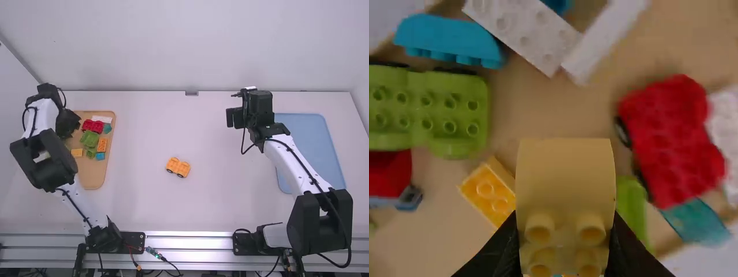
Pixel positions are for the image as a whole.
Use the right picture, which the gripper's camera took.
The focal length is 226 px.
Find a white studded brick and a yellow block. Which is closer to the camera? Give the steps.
White studded brick: pixel (525, 32), depth ~ 12.4 cm
Yellow block: pixel (565, 173), depth ~ 7.5 cm
Depths: 7.5 < 12.4
Answer: yellow block
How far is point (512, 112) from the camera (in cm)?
16.9
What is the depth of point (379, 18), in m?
0.153
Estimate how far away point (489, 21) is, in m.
0.123
